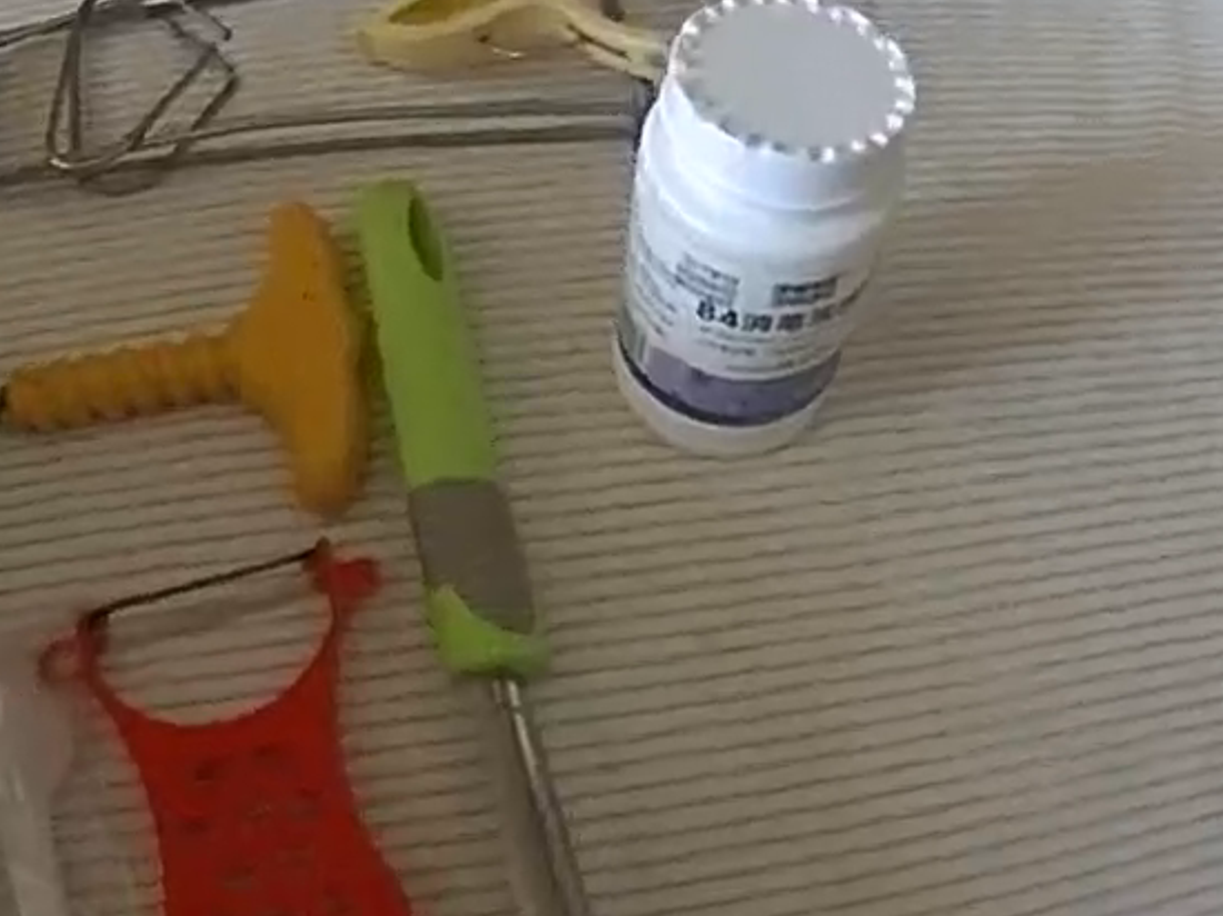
I'm wondering how far the green-handled peeler at (476, 583) is from the white ribbed-lid plastic bottle at (772, 141). No need to be exact.
Answer: 10 cm
how wide the white ribbed-lid plastic bottle at (772, 141) is? No need to be exact.
Answer: 4 cm
Which sits further from the lens, the white ribbed-lid plastic bottle at (772, 141) or the green-handled peeler at (476, 583)?
Answer: The green-handled peeler
